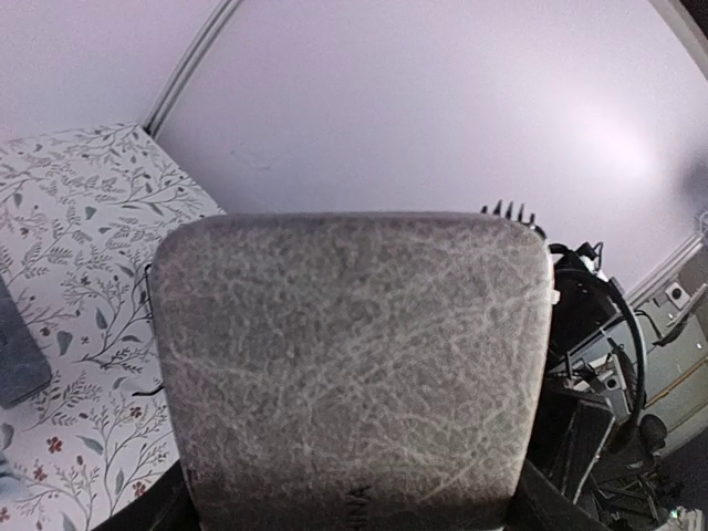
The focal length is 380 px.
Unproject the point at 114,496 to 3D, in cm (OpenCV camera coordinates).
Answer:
(-22.9, 22.9, 26.6)

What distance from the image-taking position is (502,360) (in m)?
0.056

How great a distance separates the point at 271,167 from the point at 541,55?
1.893 feet

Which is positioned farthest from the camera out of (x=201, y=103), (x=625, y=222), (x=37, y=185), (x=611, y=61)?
(x=201, y=103)

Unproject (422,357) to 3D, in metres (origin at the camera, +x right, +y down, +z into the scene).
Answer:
(0.011, 0.015, 0.056)

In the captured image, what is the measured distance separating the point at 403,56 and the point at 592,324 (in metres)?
0.590

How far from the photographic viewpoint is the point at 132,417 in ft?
1.116

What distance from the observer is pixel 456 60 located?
1.980ft

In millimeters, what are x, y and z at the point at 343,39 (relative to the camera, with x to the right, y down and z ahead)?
(-13, -416, 628)

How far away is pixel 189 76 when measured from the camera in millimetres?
708

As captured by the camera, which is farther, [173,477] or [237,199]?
[237,199]

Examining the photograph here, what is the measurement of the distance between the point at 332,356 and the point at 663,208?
0.856m

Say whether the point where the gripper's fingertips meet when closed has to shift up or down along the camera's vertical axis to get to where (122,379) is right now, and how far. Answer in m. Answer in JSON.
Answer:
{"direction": "down", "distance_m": 0.084}

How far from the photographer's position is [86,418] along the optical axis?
0.299 metres

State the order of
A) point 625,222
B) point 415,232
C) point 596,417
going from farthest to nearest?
point 625,222 → point 596,417 → point 415,232

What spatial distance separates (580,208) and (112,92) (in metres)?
0.934

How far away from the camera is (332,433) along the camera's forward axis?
56mm

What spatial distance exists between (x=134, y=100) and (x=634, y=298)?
1141mm

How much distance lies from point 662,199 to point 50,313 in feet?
3.413

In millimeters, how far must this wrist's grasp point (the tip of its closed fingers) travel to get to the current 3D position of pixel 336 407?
48

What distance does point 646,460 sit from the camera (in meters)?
1.514

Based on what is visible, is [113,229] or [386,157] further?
[386,157]

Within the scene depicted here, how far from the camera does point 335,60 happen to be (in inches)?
25.44

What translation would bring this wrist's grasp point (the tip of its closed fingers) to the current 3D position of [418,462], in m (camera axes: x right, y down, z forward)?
(0.011, -0.017, -0.036)

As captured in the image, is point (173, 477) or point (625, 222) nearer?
point (173, 477)

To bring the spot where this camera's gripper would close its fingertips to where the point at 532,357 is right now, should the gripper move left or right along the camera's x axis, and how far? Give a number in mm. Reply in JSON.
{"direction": "right", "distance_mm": 30}

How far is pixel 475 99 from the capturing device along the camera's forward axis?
62.2 centimetres
